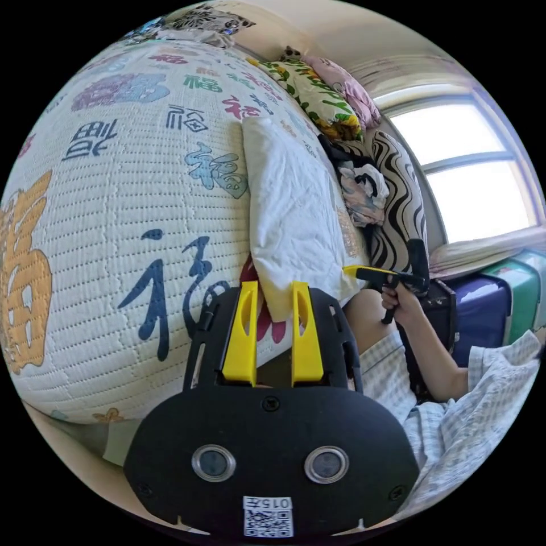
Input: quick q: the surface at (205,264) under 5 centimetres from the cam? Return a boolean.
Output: False
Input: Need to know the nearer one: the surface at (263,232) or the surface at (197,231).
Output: The surface at (197,231)
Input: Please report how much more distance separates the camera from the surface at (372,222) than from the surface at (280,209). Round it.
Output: Around 36 centimetres
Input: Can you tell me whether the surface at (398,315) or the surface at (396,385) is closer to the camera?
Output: The surface at (396,385)
